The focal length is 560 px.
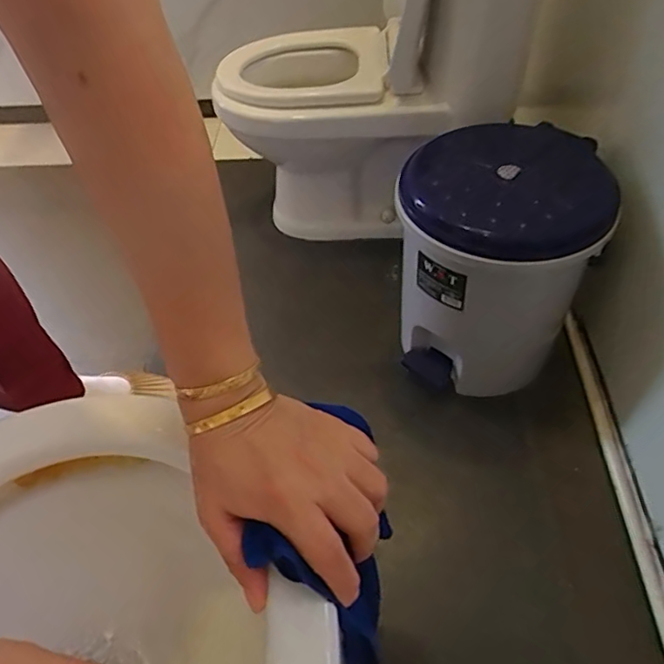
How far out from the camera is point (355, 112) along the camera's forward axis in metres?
0.919

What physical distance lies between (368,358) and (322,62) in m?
0.532

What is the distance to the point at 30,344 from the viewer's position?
27.92 inches

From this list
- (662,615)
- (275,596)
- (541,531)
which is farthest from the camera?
(541,531)

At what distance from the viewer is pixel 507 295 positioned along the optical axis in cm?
64.4

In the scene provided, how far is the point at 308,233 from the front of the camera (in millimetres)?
1098

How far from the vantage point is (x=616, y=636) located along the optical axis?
64.0 cm

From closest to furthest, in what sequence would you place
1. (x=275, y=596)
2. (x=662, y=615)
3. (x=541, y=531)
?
(x=275, y=596)
(x=662, y=615)
(x=541, y=531)

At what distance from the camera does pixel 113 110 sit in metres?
0.220

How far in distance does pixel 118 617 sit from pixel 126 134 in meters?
0.399

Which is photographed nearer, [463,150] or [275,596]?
[275,596]

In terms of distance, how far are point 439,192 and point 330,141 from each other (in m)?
0.353

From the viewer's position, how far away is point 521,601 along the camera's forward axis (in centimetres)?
67.6

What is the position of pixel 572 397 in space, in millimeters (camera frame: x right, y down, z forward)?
(363, 99, 836)

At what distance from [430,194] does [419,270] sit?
99 mm

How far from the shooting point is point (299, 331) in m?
1.001

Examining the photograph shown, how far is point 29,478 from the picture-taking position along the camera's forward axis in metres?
0.442

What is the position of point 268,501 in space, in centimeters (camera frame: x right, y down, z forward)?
(-3.5, 9.4, 30.8)

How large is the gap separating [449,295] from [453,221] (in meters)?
0.103

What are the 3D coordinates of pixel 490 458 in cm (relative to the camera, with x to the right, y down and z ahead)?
(22.4, 18.0, 78.8)

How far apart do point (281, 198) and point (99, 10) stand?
0.888 meters

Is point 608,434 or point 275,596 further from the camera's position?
point 608,434
